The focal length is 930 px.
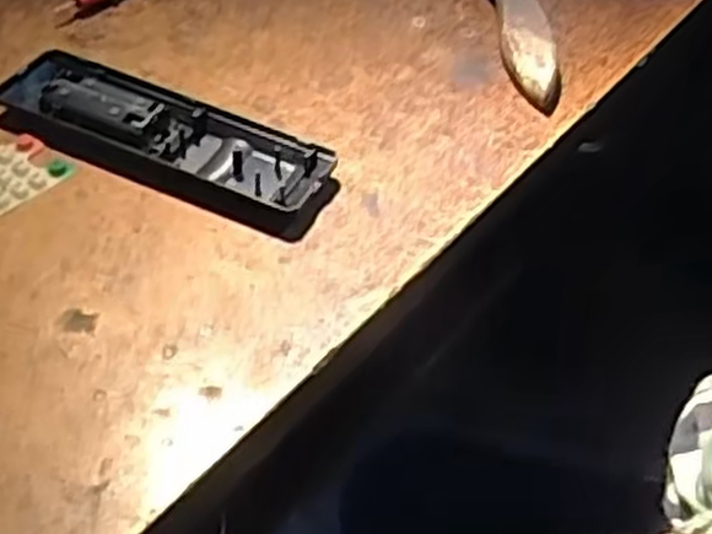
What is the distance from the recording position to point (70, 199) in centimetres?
35.4

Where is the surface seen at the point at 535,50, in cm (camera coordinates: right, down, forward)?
(8.3, -10.0, 42.1)

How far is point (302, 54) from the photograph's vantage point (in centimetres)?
42.9

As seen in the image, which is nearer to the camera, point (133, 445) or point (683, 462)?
point (133, 445)

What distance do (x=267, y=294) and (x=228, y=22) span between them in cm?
17.6

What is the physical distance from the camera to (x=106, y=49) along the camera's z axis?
421 mm

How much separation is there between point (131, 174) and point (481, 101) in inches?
6.29

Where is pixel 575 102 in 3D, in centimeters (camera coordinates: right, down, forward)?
(10.0, -7.5, 41.9)

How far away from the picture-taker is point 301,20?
0.451 metres

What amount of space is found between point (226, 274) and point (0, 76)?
0.506ft

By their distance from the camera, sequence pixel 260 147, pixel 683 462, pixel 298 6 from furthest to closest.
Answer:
pixel 298 6
pixel 260 147
pixel 683 462

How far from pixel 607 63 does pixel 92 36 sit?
0.804 feet

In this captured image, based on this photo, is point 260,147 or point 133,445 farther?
point 260,147

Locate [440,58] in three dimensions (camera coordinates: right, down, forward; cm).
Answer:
(4.0, -10.0, 43.8)

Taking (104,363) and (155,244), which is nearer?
(104,363)

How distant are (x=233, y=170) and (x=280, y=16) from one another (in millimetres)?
125

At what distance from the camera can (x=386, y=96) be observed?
0.414 m

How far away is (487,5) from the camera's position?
1.550 feet

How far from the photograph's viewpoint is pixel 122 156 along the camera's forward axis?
0.362 m

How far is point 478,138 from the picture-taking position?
399mm

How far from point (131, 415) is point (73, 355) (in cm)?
3.3

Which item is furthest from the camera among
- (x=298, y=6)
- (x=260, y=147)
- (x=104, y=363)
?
(x=298, y=6)

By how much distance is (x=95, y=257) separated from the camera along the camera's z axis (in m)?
0.335
